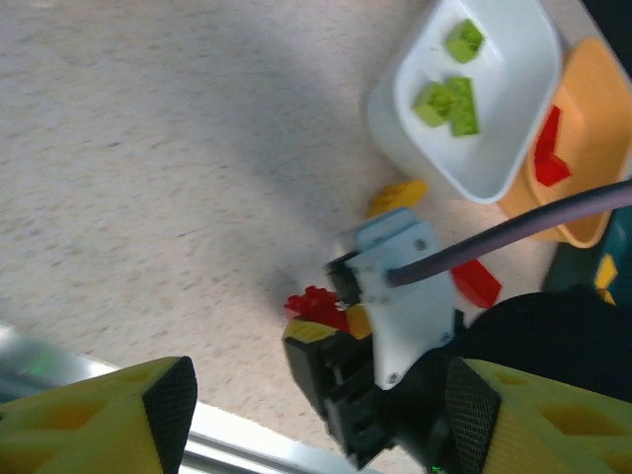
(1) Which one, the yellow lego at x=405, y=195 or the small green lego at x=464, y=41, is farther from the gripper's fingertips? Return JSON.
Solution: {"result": "small green lego"}
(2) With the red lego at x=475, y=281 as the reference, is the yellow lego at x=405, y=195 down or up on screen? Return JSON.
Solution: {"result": "up"}
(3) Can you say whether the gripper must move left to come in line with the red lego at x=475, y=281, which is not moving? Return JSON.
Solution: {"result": false}
